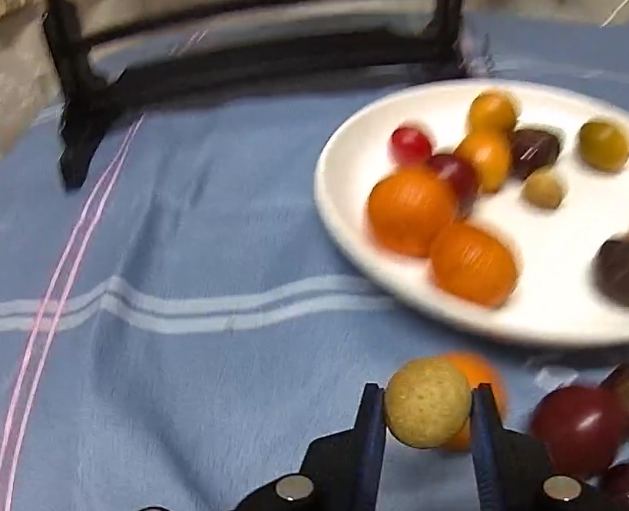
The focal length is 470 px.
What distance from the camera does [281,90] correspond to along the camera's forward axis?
425mm

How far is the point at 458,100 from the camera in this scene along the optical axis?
0.338 m

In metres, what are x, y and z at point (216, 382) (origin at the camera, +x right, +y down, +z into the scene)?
(-0.048, 0.059, 0.216)

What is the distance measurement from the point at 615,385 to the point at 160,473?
0.648 ft

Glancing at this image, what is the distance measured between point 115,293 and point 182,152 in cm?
15.8

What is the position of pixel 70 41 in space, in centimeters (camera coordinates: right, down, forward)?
(-22.6, -18.6, 34.8)

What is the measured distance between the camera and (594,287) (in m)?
0.217

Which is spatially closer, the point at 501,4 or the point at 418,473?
the point at 418,473

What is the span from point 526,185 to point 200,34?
0.495 metres

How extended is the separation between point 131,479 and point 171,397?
0.046 m

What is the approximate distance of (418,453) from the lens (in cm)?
17.8

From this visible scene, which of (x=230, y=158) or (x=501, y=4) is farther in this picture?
(x=501, y=4)

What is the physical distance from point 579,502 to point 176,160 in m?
0.352

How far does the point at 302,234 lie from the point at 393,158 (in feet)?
0.269

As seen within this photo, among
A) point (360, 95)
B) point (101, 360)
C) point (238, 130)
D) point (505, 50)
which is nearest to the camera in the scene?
point (101, 360)

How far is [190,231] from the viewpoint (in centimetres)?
29.7

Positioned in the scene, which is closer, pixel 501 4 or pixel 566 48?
pixel 566 48

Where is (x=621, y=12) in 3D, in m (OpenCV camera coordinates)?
(0.720, -0.635, 0.881)

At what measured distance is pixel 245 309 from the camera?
0.246m

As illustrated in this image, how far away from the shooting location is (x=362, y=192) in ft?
0.928

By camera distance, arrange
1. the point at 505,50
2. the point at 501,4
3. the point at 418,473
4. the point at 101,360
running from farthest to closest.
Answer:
the point at 501,4
the point at 505,50
the point at 101,360
the point at 418,473

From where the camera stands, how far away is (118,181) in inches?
13.74

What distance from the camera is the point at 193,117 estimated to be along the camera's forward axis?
1.331ft
